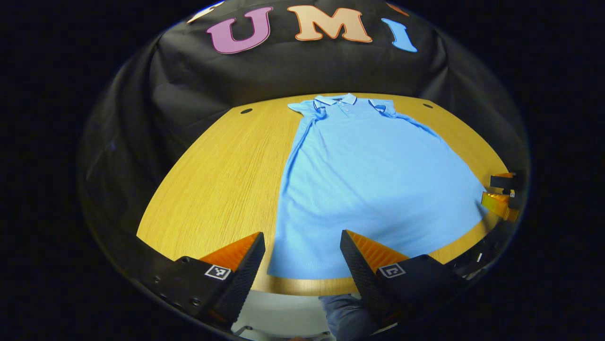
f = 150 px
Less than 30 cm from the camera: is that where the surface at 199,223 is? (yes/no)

yes

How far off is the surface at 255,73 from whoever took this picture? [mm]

Roughly 492 mm from the viewpoint.

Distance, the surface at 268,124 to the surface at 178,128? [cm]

That's roughly 60.6 cm.

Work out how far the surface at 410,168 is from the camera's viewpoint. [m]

0.213 m, roughly.

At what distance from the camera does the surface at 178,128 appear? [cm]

About 57.4 cm.

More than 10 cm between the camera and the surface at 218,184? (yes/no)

yes

